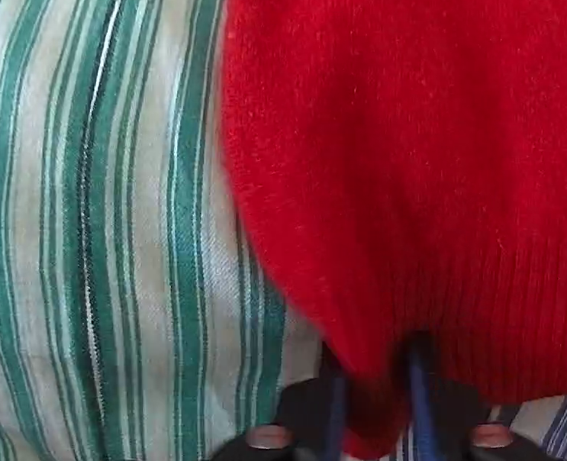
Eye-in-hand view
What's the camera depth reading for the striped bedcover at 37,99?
roughly 0.101 m
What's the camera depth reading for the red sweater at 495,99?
roughly 0.108 m
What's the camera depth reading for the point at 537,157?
roughly 0.105 m
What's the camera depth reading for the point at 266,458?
roughly 0.074 m
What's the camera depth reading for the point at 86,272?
roughly 0.101 m
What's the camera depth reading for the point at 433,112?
roughly 0.105 m
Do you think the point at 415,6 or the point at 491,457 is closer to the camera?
the point at 491,457
